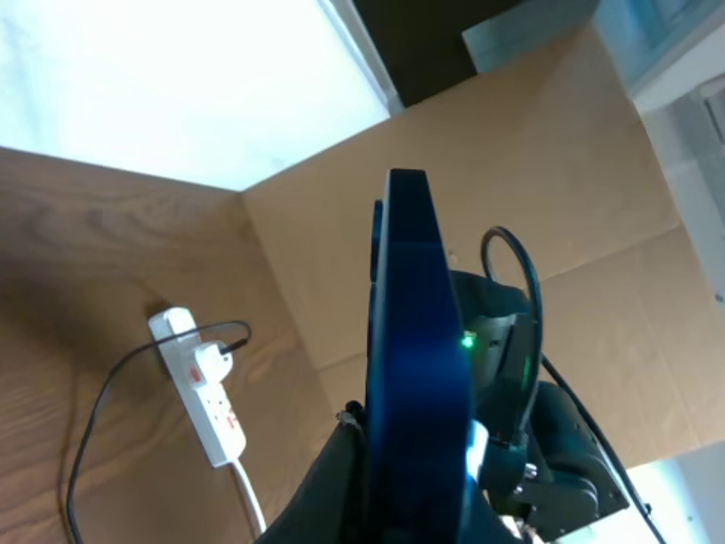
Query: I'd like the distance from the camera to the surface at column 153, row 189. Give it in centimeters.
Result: 76.4 centimetres
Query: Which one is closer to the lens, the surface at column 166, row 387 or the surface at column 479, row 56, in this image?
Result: The surface at column 166, row 387
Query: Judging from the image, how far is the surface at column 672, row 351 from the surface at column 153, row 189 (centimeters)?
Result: 94.7 centimetres
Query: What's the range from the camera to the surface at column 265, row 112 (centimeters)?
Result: 71.0 centimetres
